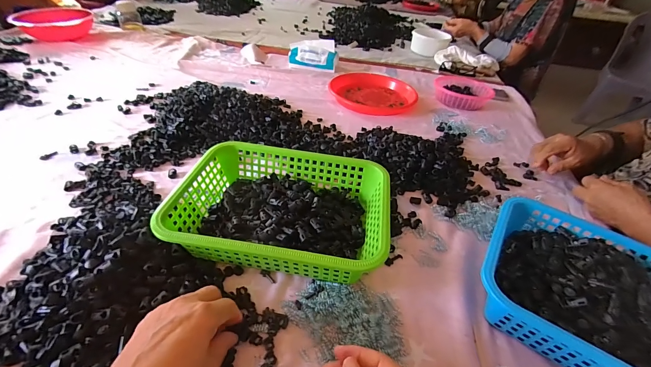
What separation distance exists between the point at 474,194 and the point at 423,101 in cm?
42.3

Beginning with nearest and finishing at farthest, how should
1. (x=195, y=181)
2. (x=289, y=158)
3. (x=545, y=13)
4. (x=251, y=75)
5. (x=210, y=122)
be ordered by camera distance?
(x=195, y=181)
(x=289, y=158)
(x=210, y=122)
(x=251, y=75)
(x=545, y=13)

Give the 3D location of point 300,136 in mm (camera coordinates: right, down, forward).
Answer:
(-53, -100, 643)

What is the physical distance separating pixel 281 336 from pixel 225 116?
0.488 meters

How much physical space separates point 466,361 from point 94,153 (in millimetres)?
708

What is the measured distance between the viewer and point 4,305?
350 millimetres

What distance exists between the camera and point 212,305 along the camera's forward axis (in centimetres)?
27.1

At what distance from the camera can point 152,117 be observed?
70.1 cm

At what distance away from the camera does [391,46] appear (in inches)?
52.03

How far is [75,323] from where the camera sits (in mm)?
313

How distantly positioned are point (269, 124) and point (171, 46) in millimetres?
705

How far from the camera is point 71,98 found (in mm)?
745

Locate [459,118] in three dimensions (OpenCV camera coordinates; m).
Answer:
(0.367, -0.177, 0.825)

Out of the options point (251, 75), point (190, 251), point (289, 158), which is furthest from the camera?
point (251, 75)

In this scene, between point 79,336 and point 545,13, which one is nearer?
point 79,336

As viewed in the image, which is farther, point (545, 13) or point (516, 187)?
point (545, 13)

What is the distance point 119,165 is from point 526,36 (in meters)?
1.456

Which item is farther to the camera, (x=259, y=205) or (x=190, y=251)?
(x=259, y=205)

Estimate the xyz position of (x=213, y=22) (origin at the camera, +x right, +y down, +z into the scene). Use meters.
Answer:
(-0.514, -0.740, 1.380)

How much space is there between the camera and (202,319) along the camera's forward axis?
0.837 feet

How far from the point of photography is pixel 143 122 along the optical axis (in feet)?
2.265

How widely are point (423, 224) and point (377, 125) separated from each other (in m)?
0.335

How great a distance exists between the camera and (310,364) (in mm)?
332
